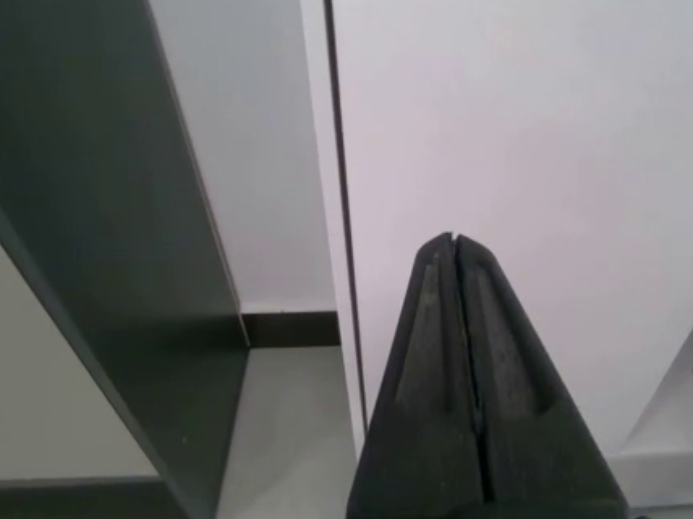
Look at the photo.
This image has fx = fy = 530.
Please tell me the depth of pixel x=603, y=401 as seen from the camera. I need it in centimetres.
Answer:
It's 39.5 centimetres away.
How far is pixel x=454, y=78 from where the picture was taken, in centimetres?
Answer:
Estimated at 22.1 centimetres.
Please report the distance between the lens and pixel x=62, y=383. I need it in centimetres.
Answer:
Estimated at 38.3 centimetres.
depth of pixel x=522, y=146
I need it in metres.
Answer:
0.242 metres, roughly.
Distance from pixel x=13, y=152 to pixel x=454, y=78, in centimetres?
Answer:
approx 23.5 centimetres
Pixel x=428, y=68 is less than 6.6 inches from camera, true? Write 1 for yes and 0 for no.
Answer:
0
